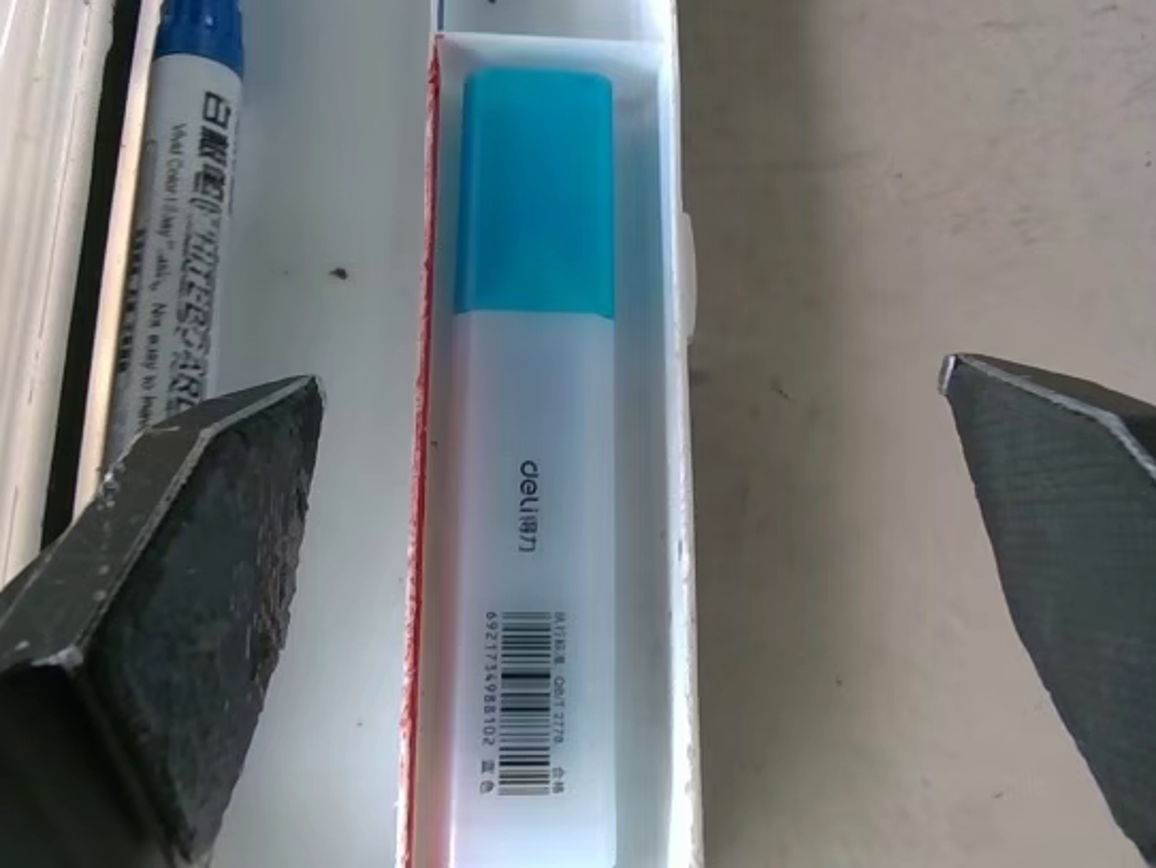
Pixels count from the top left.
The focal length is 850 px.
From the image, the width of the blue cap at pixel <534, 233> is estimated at 2.3 centimeters.
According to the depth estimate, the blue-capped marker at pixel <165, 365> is 11.7 centimeters from the camera.
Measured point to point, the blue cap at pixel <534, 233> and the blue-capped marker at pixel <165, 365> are 5.5 centimeters apart.
